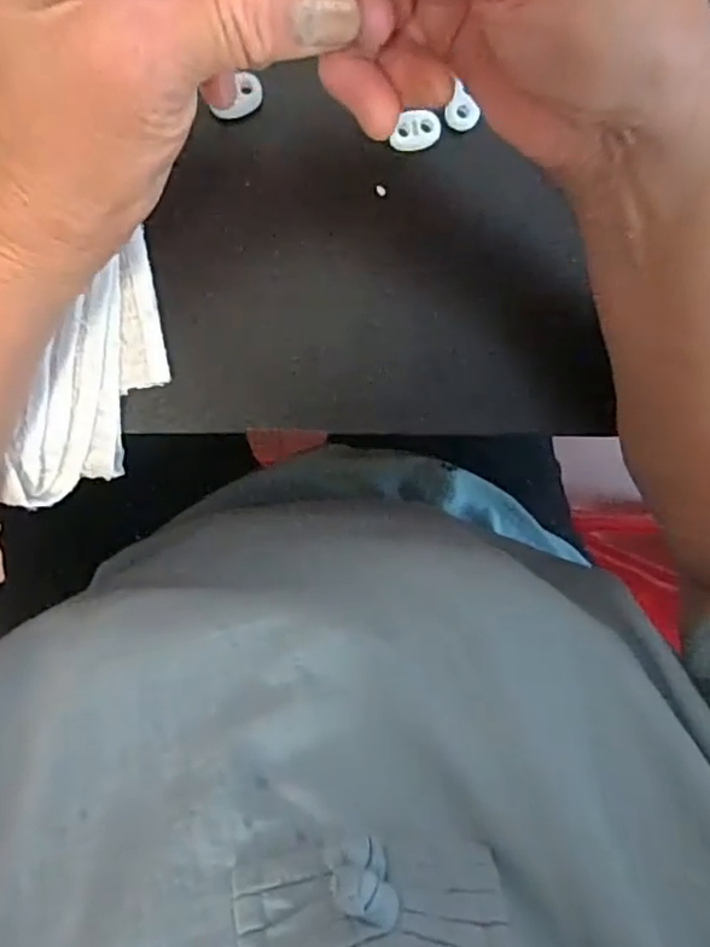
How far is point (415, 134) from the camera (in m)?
0.299
